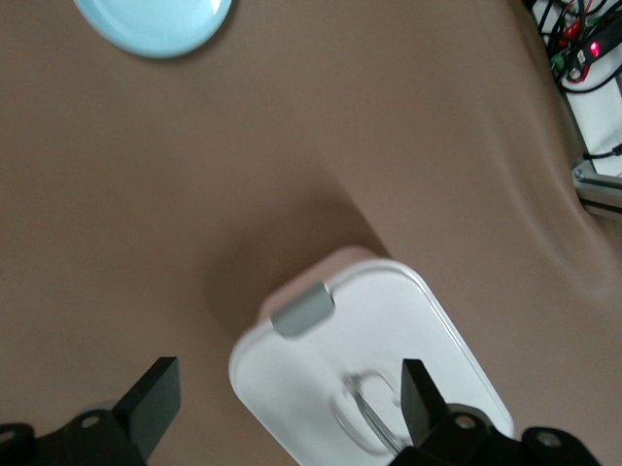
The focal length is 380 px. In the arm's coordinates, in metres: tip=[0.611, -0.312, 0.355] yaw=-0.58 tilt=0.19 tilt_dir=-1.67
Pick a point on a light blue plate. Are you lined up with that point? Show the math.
Light blue plate: at (148, 28)
Spot straight below the gripper: (281, 216)
Offset right in the picture ≈ -0.145 m
Offset up in the picture ≈ 0.229 m
Picture right, in the arm's axes = (cos(yaw), sin(yaw)) = (cos(-0.58), sin(-0.58)) = (0.836, -0.548)
Picture up, in the arm's axes = (-sin(yaw), cos(yaw)) = (0.548, 0.836)
Move = offset right · picture right + offset up · picture up = -0.145 · (0.836, -0.548) + 0.229 · (0.548, 0.836) = (0.004, 0.271) m
Target = tip + move = (0.611, -0.312) + (0.004, 0.271) = (0.615, -0.041) m
Distance to move = √(0.004² + 0.271²) = 0.271 m
Lined up (within 0.02 m)? 0.271 ≥ 0.02, so no
